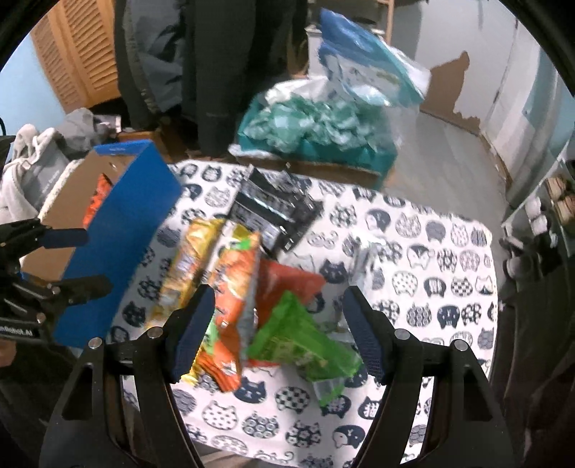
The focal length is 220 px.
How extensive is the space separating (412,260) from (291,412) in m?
0.261

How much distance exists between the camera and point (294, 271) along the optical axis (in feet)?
0.923

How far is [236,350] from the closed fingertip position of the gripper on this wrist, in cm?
9.3

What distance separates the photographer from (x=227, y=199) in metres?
0.349

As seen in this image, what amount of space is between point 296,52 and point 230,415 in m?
0.839

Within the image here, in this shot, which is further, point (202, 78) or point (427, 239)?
point (202, 78)

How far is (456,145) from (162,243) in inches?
60.23

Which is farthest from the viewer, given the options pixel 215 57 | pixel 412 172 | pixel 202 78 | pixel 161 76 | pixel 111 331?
pixel 412 172

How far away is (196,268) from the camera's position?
10.64 inches

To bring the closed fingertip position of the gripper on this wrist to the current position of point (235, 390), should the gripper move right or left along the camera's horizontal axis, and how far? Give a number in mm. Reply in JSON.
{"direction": "left", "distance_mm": 51}

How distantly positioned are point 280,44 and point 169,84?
327 millimetres

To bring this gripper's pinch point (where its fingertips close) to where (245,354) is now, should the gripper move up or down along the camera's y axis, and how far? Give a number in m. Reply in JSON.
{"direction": "down", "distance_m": 0.081}

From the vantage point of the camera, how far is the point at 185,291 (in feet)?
0.833

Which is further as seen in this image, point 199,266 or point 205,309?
point 199,266

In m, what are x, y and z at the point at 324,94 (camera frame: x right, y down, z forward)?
(0.115, -0.343, 0.468)

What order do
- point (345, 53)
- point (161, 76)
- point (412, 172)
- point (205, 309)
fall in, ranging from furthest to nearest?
point (412, 172) > point (161, 76) > point (345, 53) > point (205, 309)

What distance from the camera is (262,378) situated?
0.224 m

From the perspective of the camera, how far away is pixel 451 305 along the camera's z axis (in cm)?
23.5

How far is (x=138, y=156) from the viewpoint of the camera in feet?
0.779

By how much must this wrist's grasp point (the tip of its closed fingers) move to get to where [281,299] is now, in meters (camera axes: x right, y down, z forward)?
(0.002, 0.034, 0.099)

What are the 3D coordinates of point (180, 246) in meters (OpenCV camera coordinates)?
(-0.134, 0.019, 0.286)

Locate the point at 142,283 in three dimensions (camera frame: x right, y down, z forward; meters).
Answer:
(-0.200, 0.075, 0.277)

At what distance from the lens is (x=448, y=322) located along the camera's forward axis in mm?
226

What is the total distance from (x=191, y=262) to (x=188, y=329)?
0.209 meters

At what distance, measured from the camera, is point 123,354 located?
0.203 ft

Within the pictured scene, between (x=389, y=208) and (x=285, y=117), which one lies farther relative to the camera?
(x=285, y=117)

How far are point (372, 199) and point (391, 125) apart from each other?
15.0 cm
